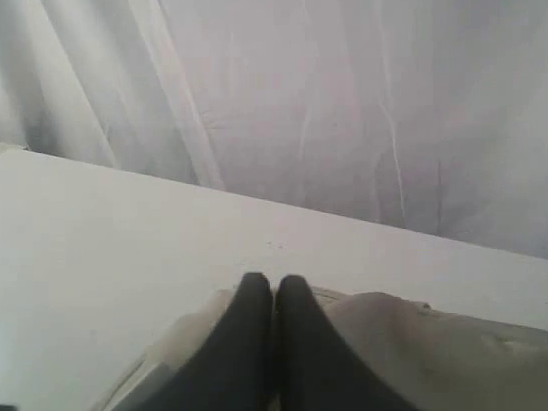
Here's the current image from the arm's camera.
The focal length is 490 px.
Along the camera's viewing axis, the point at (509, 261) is 50.6 cm out.
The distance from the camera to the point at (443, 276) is 50.9 cm.
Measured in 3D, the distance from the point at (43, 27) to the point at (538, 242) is 80.5 cm.
